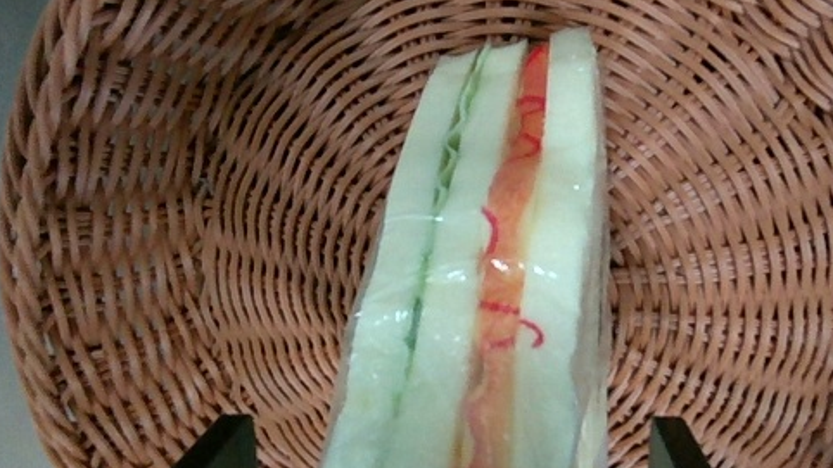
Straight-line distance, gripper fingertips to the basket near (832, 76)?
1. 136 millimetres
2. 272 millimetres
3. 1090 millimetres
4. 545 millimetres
1
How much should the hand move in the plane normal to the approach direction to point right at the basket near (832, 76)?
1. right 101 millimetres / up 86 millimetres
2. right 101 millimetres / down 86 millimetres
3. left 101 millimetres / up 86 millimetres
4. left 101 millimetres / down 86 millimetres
1
